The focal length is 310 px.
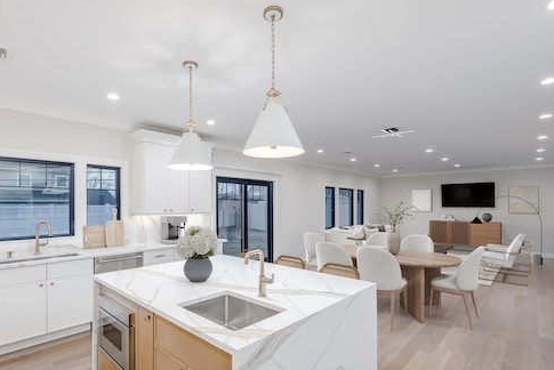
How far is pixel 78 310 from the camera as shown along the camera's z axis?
10.1 ft

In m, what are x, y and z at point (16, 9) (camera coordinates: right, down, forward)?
(-1.50, -1.01, 1.72)

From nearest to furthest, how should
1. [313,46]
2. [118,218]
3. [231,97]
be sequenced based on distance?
1. [313,46]
2. [231,97]
3. [118,218]

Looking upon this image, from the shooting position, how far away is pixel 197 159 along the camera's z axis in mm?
2287

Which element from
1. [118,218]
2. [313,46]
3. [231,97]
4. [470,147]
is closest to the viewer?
[313,46]

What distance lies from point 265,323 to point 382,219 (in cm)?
1072

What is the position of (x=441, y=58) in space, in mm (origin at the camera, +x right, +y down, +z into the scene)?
(1247, -959, 2538)

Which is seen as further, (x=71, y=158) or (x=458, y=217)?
(x=458, y=217)

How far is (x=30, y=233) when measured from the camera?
3261mm

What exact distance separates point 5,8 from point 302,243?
21.3 ft

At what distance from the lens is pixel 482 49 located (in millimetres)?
2407

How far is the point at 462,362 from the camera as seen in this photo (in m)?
2.81

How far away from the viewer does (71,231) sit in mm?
3565

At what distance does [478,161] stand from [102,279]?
8.83 meters

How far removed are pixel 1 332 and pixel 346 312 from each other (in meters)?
3.12

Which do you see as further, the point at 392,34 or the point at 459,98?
the point at 459,98

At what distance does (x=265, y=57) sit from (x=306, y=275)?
1685mm

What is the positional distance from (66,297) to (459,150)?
707 centimetres

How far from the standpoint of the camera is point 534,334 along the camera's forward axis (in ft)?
11.4

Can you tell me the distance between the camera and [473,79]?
9.69 ft

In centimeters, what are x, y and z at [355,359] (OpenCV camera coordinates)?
(47, 105, 183)

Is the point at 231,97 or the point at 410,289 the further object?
the point at 410,289

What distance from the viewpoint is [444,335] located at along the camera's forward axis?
3.39 meters
